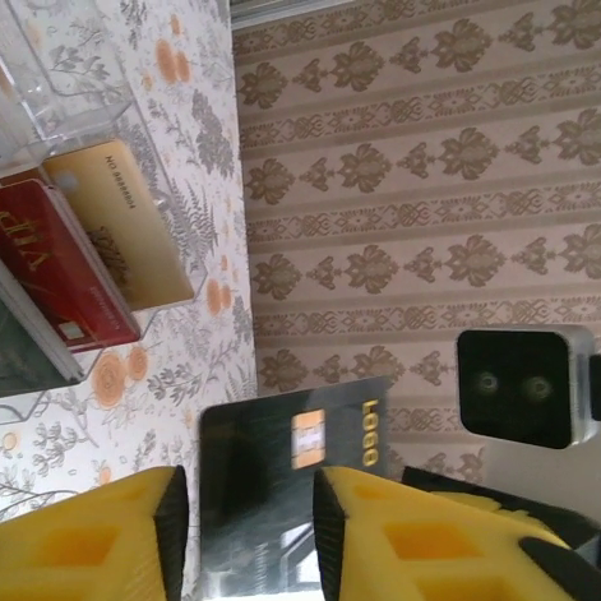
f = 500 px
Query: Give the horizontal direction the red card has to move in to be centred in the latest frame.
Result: right
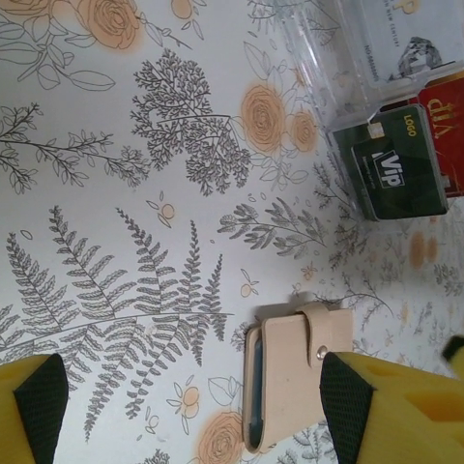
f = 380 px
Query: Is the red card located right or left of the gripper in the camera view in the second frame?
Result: right
